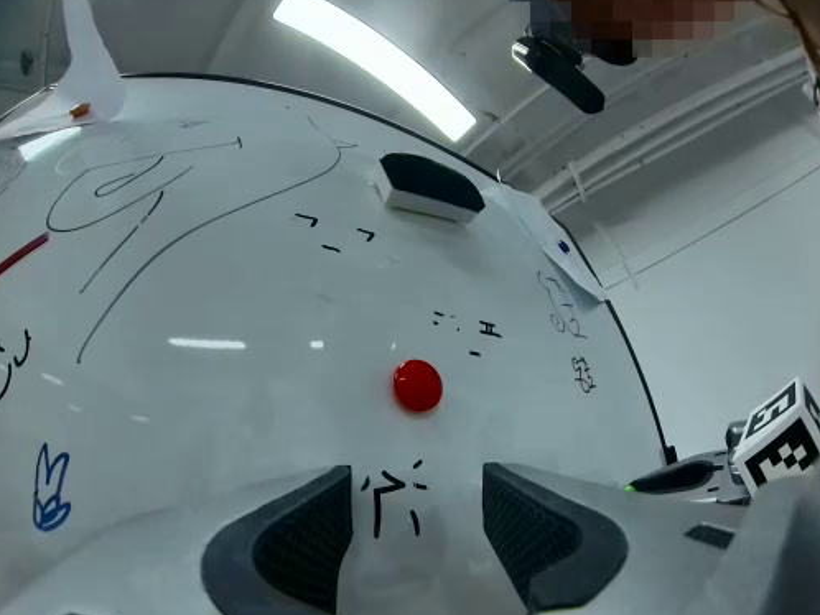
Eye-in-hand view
Estimate depth: the eraser at (415, 184). A rough figure will do.
0.20 m
Jaw opening for the red magnet at (419, 383)? A rough figure will do.
0.03 m
